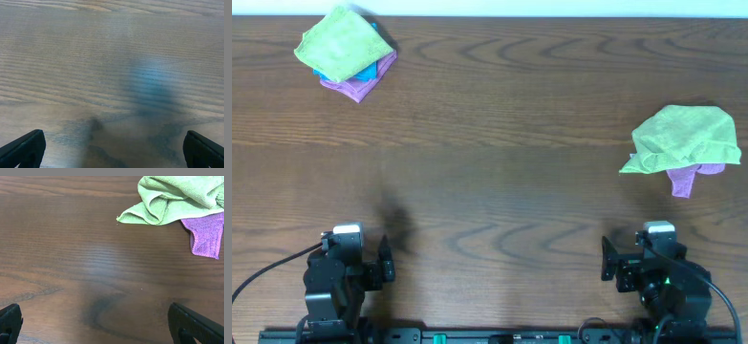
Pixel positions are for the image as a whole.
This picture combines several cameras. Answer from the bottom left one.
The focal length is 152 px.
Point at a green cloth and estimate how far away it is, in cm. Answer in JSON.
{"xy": [178, 196], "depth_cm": 22.6}
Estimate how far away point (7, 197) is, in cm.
28.5
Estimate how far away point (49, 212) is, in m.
0.263
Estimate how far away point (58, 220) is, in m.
0.253
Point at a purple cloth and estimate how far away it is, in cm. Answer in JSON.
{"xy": [205, 233], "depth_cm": 20.5}
